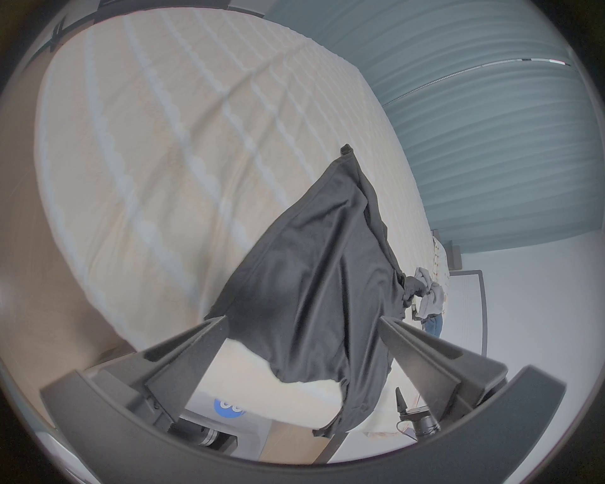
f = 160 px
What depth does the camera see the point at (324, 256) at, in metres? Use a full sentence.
The point at (324, 256) has a depth from the camera of 0.231m.
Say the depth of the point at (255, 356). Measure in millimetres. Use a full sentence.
The point at (255, 356) has a depth from the camera of 149mm.
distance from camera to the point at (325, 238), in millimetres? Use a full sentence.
The distance between the lens and the point at (325, 238) is 237mm.
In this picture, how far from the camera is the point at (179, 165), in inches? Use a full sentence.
In camera coordinates, the point at (179, 165) has a depth of 4.9in.
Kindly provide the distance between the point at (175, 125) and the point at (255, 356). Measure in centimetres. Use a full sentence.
The distance of the point at (175, 125) from the point at (255, 356) is about 25.9cm.
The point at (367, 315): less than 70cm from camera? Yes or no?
yes
